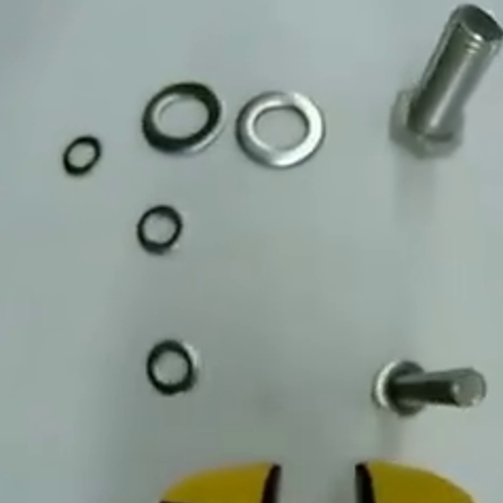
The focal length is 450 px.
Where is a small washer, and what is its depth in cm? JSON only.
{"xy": [172, 347], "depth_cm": 14.9}
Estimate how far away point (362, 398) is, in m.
0.149
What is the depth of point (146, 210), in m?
0.162
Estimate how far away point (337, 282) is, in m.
0.159
